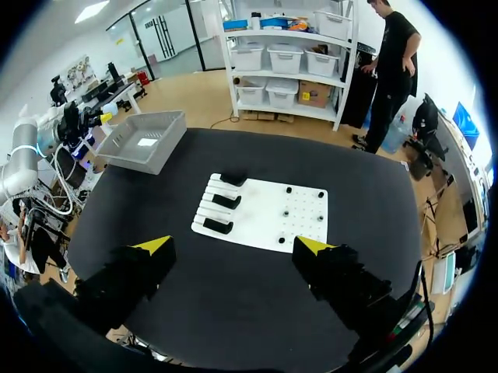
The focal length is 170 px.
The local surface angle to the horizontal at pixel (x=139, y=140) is 3 deg.
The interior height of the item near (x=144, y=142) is 7.8 cm.
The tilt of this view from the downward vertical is 32 deg.
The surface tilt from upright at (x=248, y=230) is 89 deg.
